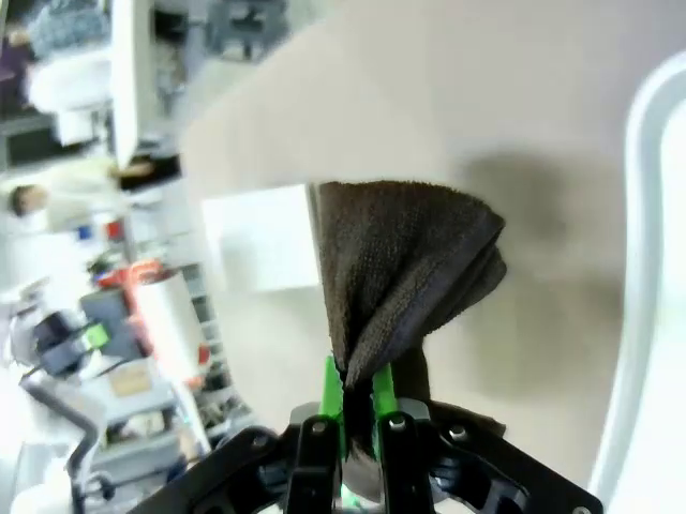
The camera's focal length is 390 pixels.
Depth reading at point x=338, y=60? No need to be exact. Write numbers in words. thirty-one centimetres
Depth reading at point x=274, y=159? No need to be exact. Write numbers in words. forty-four centimetres
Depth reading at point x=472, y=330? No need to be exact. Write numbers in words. twenty-seven centimetres
